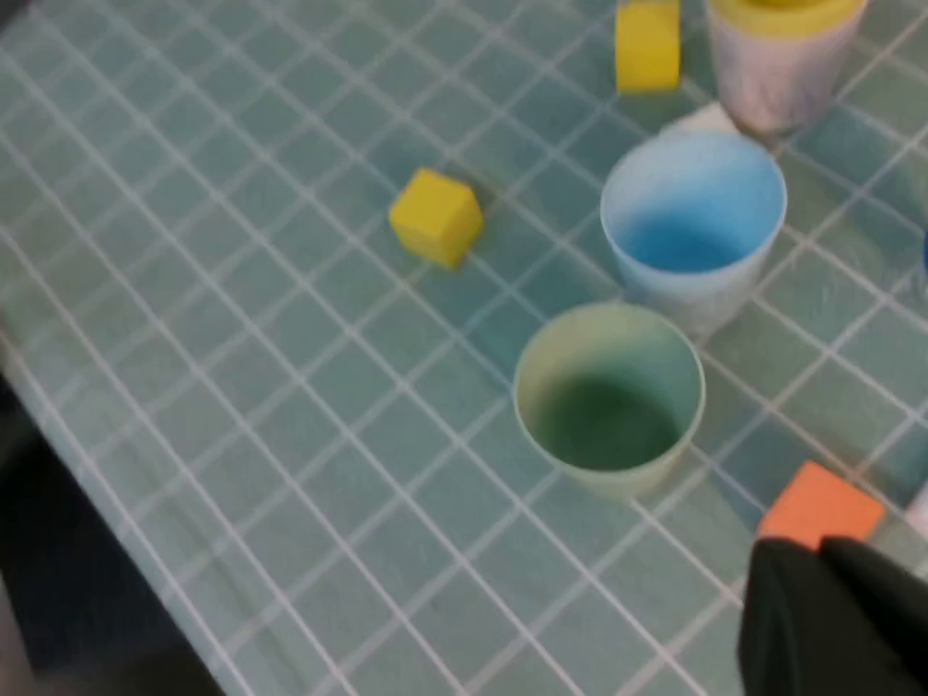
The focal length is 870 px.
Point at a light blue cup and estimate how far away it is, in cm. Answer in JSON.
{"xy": [693, 202], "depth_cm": 41.5}
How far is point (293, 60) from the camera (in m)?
0.55
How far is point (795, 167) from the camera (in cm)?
44.7
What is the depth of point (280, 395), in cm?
46.1
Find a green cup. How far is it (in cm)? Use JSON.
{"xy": [611, 380], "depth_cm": 40.9}
